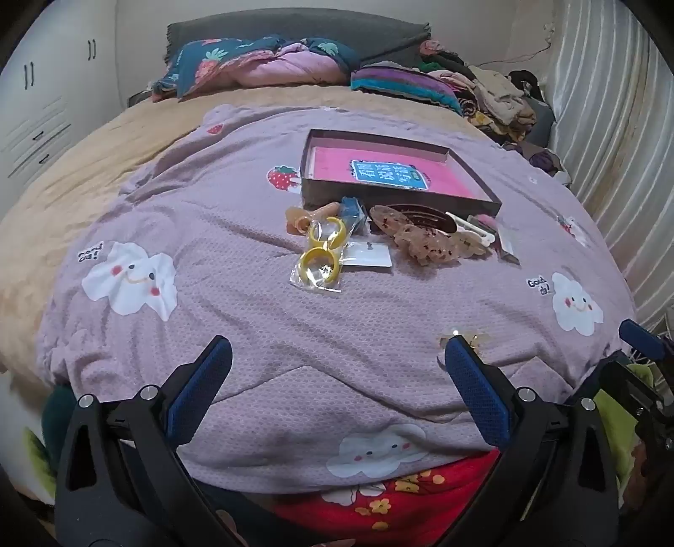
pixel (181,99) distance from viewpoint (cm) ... 94.9
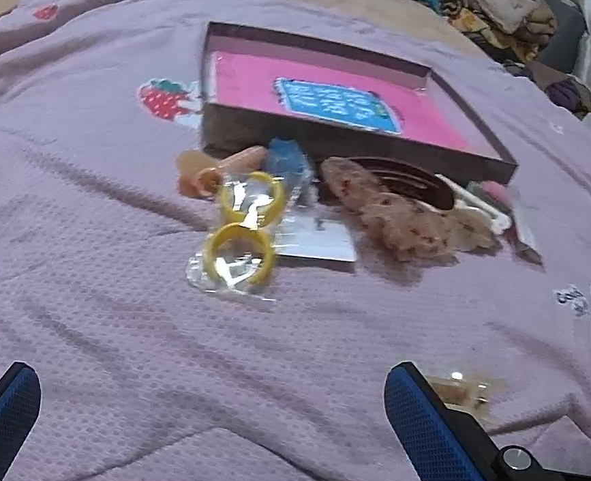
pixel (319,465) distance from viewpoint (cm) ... 17.4
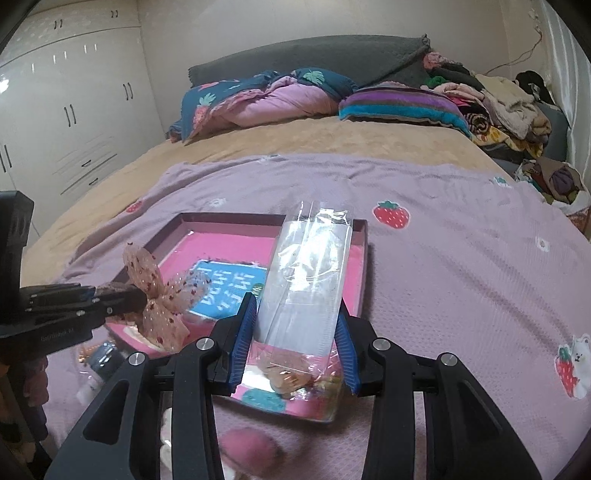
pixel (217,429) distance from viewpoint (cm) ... 13.6
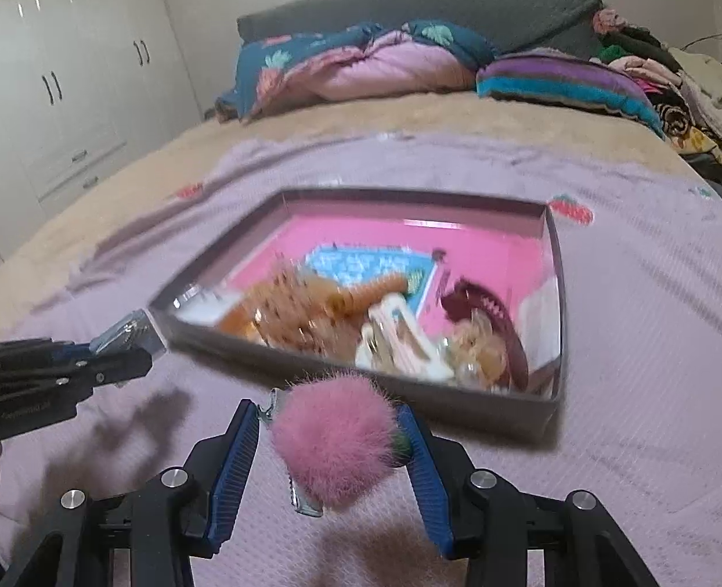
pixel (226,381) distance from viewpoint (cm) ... 23.2
